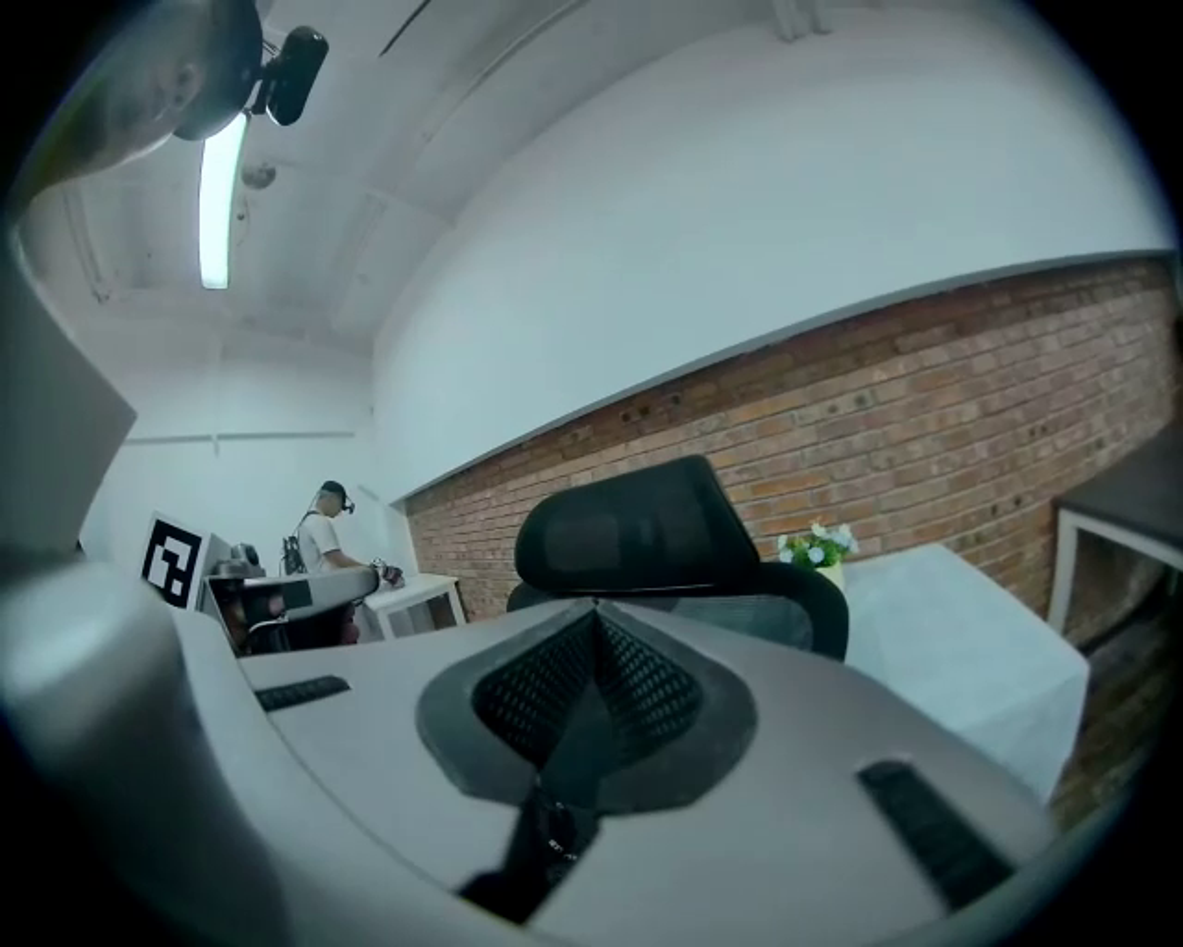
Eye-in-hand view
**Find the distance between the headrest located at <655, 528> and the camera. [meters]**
around 0.323 m

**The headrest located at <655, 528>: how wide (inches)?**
around 6.2 in

